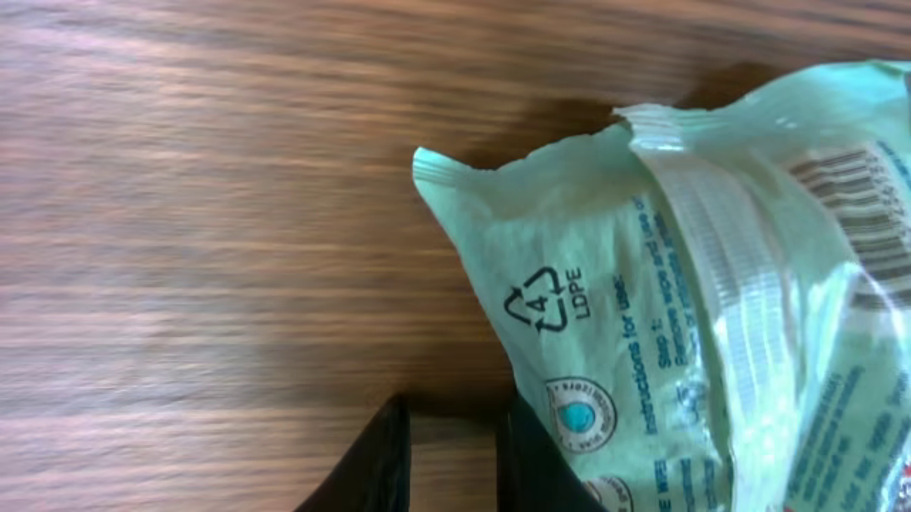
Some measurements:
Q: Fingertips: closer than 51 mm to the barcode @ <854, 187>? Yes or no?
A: No.
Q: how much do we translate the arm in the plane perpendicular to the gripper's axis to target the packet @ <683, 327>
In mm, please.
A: Right 36 mm, up 32 mm.
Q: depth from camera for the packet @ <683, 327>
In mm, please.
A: 70 mm.
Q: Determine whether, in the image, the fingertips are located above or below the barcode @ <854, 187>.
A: Below.
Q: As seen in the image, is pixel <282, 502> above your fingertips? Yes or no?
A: No.
